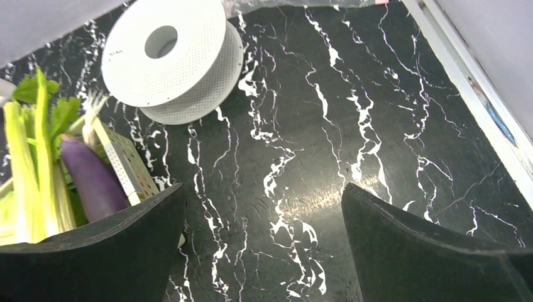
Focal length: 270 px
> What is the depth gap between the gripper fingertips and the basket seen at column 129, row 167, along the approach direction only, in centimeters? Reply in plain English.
Moving straight along its axis, the tool tip reaches the level of the basket seen at column 129, row 167 after 12.7cm.
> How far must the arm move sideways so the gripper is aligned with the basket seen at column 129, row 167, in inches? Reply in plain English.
Measured sideways from the fingers, the position of the basket seen at column 129, row 167 is 6.7in left.
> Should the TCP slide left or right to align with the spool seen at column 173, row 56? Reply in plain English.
Relative to my fingers, the spool seen at column 173, row 56 is on my left.
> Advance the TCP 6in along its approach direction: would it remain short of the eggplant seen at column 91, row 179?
No
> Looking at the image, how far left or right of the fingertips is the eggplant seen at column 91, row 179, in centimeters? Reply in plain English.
Taken left-right from the claw, the eggplant seen at column 91, row 179 is located 19.3cm left.
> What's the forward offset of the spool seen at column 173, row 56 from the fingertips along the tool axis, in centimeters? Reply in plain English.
The along-axis distance from the fingertips to the spool seen at column 173, row 56 works out to 25.2cm.
